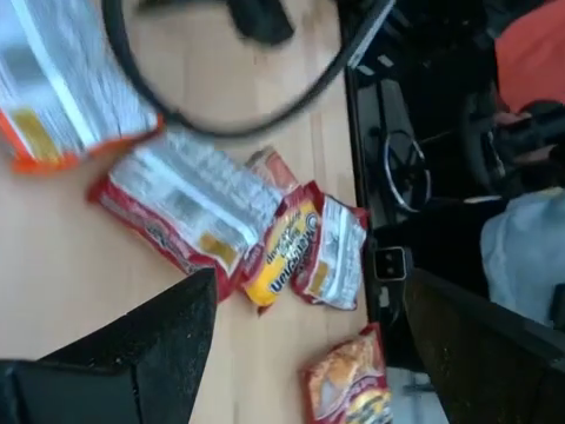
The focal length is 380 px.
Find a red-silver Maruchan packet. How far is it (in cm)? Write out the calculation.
Location: (191, 199)
Opposite edges: (130, 153), (251, 247)
Apparent size = sqrt((251 - 130)^2 + (247 - 153)^2) = 153 px
Actual size ≈ 12.1 cm
Depth = focal length * actual size / apparent size = 380 * 12.1 / 153 = 30.1 cm
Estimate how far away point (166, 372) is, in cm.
7.0
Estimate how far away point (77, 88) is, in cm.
25.8
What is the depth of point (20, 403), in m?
0.037
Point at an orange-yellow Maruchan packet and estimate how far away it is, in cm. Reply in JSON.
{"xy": [26, 47], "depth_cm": 24.1}
